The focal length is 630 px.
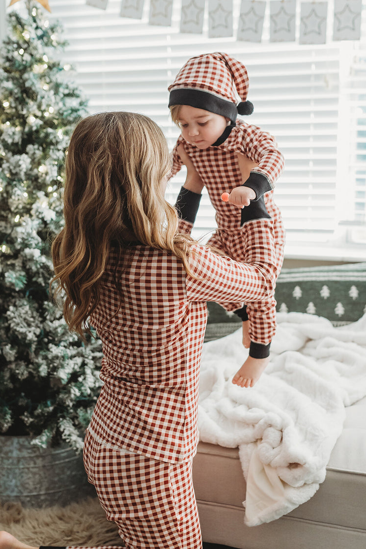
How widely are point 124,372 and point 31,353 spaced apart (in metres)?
0.69

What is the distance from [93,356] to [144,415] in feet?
2.57

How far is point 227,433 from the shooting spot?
175cm

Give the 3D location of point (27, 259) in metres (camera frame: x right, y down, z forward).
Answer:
(-0.50, -0.05, 2.05)

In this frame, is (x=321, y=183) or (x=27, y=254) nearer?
(x=27, y=254)

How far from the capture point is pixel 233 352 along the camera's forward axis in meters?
2.15

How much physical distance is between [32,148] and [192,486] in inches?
46.1

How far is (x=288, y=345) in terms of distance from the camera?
218 cm

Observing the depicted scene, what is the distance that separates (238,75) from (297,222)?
1281 millimetres

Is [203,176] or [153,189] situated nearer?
[153,189]

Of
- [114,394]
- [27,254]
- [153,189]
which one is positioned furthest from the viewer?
[27,254]

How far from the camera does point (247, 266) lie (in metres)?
1.35

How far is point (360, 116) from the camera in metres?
2.45

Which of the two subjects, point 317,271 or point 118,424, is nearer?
point 118,424

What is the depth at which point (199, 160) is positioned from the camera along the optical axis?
1.49 meters

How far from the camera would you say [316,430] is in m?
1.66

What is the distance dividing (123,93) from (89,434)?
170 cm

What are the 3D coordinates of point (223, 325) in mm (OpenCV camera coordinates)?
(159, 197, 2466)

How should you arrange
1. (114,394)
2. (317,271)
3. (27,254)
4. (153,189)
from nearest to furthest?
(153,189), (114,394), (27,254), (317,271)

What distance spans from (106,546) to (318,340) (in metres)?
0.98

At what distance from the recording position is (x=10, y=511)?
83.2 inches

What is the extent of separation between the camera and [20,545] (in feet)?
5.50

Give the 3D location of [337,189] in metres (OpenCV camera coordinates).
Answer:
(0.62, -0.34, 2.52)
